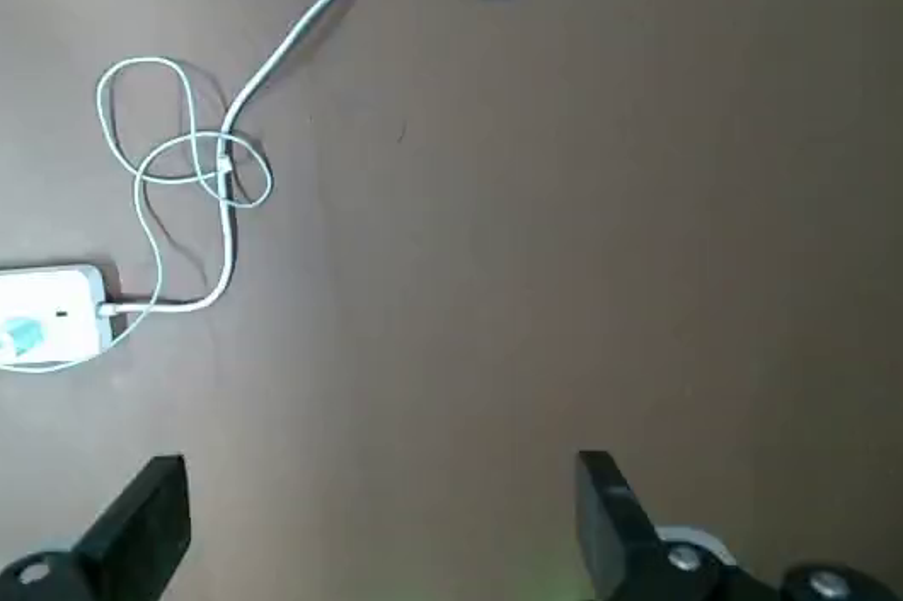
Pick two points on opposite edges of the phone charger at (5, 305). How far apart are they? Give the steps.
Real span ≈ 9.0 cm
Edge pixels: (3, 271), (10, 363)
Span in pixels = √((10 − 3)² + (363 − 271)²) = 92 px
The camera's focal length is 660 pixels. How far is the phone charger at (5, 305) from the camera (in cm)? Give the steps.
Depth = focal length × real span / span in pixels = 660 × 9.0 / 92 = 64.6 cm
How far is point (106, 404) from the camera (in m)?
0.67
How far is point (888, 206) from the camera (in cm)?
61.4
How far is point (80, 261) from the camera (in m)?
0.64
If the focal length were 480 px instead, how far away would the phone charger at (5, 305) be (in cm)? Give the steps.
Depth = focal length × real span / span in pixels = 480 × 9.0 / 92 = 47.0 cm
